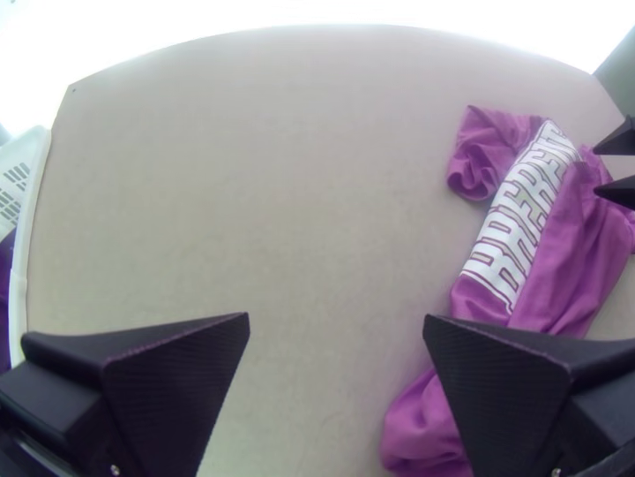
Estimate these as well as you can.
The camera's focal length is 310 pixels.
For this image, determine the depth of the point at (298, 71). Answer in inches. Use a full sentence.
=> The image puts the point at (298, 71) at a depth of 13.2 inches.
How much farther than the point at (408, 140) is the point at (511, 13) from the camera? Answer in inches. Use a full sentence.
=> The camera's distance to the point at (511, 13) is greater than its distance to the point at (408, 140) by 8.3 inches.
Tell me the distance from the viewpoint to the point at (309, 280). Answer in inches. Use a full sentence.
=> From where the picture was taken, the point at (309, 280) is about 9.8 inches away.
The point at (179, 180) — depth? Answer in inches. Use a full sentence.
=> Measured from the camera, the point at (179, 180) is 10.8 inches away.
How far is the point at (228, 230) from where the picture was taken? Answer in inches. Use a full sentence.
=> The image puts the point at (228, 230) at a depth of 10.2 inches.
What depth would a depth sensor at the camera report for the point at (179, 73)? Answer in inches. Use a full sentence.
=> The point at (179, 73) lies at roughly 12.9 inches from the camera.
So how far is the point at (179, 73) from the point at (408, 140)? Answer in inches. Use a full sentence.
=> Measured in 3D, the distance from the point at (179, 73) to the point at (408, 140) is 11.9 inches.
